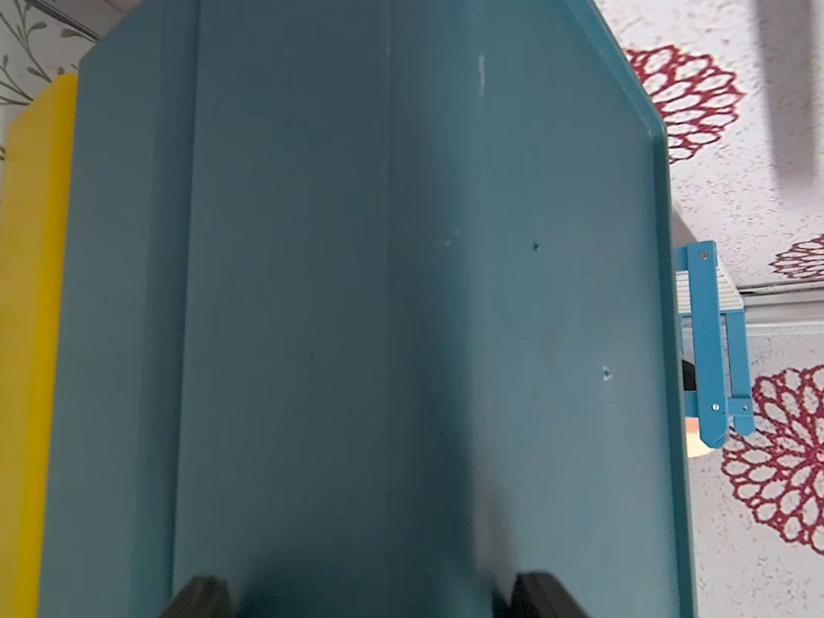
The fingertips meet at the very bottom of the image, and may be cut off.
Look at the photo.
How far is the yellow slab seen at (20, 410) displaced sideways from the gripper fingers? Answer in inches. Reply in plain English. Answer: Relative to the jaws, the side-to-side position of the yellow slab seen at (20, 410) is 4.6 in left.
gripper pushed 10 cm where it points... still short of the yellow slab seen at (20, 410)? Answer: Nope
